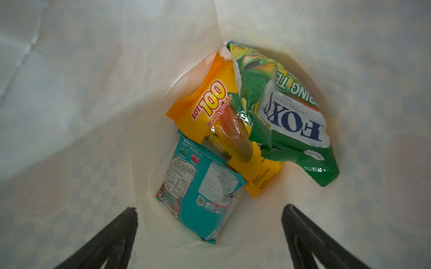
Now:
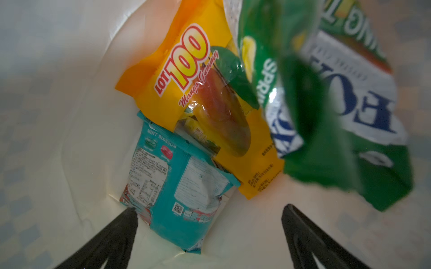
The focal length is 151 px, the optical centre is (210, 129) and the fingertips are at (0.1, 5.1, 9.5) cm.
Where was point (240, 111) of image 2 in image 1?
[245, 131]
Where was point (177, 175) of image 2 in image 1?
[201, 175]
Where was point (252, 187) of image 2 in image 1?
[255, 186]
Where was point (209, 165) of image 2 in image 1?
[224, 168]
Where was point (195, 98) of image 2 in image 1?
[217, 122]
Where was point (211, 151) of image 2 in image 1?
[226, 158]
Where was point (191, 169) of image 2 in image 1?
[211, 171]
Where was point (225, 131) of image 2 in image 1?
[235, 144]
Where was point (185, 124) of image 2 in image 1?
[208, 139]
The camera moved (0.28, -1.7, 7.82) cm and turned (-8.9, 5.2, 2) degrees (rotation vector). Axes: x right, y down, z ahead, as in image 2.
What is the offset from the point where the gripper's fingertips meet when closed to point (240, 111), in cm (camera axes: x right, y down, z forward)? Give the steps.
Same point in image 1: (245, 131)
Lens distortion: small
Without the rotation = (245, 131) rotated by (8.9, -5.2, -2) degrees = (231, 107)
Parallax in x = 231 - 240 = -9 px, too small to triangulate
Depth by eye ≈ 14.0 cm
Right of the camera ≈ 2.8 cm
Down from the camera ≈ -1.5 cm
Offset = (right, down, depth) - fingertips = (2.8, -1.5, 14.0) - (0.1, 5.1, 9.5) = (2.7, -6.6, 4.5) cm
Between the fingers? no
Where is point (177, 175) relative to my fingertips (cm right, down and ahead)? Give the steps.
Same point in image 1: (201, 175)
Lens distortion: small
Without the rotation = (201, 175) rotated by (8.9, -5.2, -2) degrees = (189, 151)
Parallax in y = 151 - 175 = -24 px
Pixels from centre = 151 - 129 = 22 px
Depth = (focal length · move down - pixels from centre · move ahead) / parallax = (151 · (-1.7) - 22 · 7.82) / (-24) = (-256.7 - 172.04) / (-24) = -428.74 / (-24) = 17.9 cm
Right of the camera ≈ -3.9 cm
Down from the camera ≈ 5.1 cm
Offset = (right, down, depth) - fingertips = (-3.9, 5.1, 17.9) - (0.1, 5.1, 9.5) = (-4.0, 0.0, 8.4) cm
Between the fingers? no
